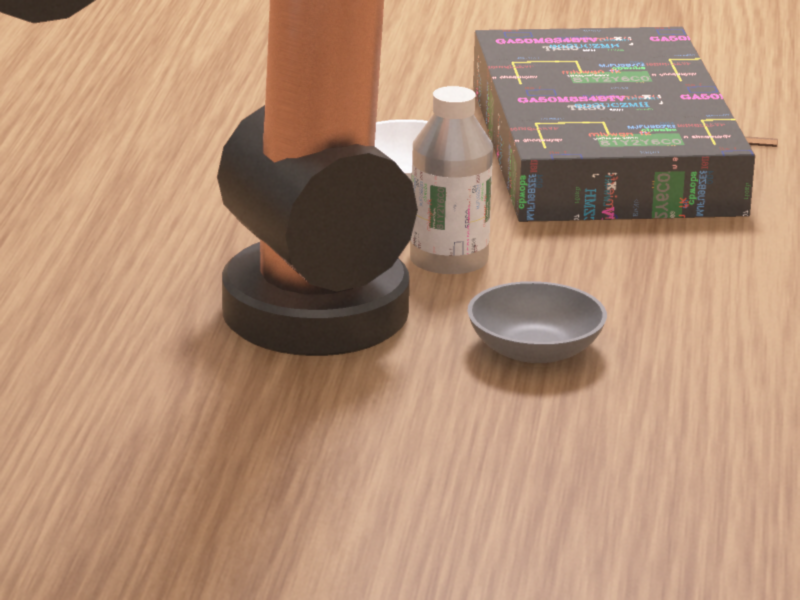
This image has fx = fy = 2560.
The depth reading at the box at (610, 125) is 198 centimeters.
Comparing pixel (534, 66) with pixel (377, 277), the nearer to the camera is pixel (377, 277).
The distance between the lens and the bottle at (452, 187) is 182 centimeters.
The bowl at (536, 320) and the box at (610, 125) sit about 26 centimeters from each other.
